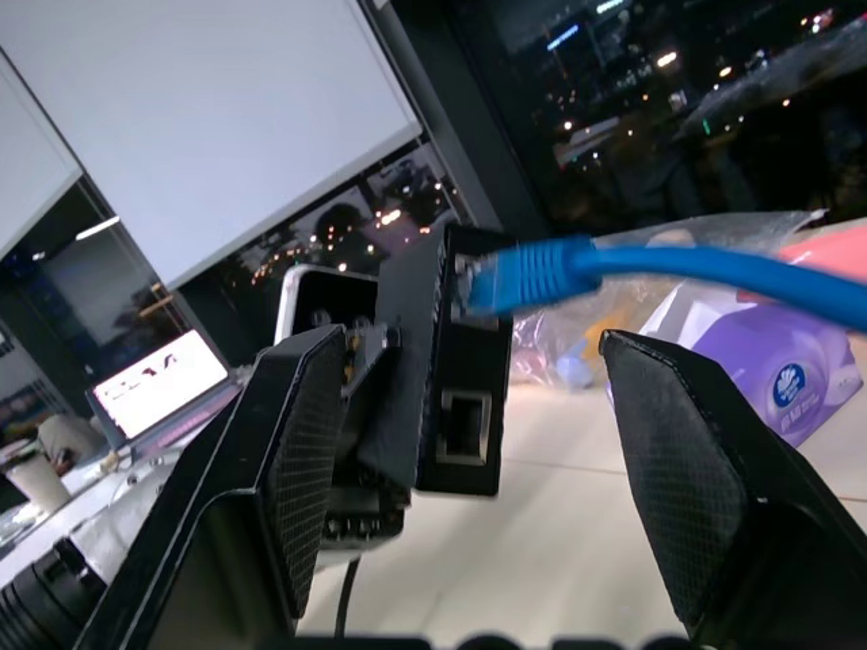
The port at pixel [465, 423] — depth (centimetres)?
The camera is 12 centimetres from the port at pixel [465, 423].
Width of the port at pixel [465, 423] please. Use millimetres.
Something like 11 millimetres.
